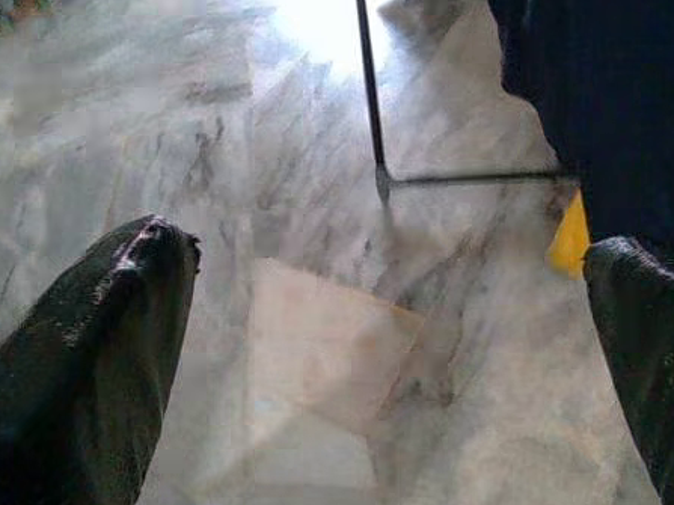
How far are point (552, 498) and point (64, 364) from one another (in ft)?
2.647

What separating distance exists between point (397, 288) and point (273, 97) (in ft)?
2.060

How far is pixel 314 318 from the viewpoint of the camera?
98.5 cm

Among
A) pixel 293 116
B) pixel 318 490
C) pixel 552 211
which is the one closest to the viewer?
pixel 318 490

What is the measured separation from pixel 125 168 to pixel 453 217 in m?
0.727

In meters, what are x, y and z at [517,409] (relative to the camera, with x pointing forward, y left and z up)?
(0.832, -0.246, -0.212)

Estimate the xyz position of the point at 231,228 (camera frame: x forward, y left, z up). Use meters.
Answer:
(1.156, 0.198, 0.046)

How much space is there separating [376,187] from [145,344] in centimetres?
108.0

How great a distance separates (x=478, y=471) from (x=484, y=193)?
1.605 feet

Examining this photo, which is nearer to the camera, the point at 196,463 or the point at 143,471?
the point at 143,471

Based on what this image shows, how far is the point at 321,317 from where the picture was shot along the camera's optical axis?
0.985 meters

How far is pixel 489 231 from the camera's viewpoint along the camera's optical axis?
1.026 meters

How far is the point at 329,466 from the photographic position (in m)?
0.838

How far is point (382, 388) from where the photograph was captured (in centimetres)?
89.0

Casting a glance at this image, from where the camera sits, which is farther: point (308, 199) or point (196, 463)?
point (308, 199)

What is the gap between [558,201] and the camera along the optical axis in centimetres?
103.6

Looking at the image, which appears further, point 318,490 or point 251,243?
point 251,243

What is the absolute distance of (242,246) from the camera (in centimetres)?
111.9

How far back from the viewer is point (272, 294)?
103.3 centimetres

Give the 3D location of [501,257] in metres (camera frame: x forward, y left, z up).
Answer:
(0.988, -0.267, -0.007)

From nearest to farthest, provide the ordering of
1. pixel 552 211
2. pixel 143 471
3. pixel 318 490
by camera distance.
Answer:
pixel 143 471
pixel 318 490
pixel 552 211

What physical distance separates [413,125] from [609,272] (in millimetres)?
1179

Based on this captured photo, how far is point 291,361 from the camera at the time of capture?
3.105 feet
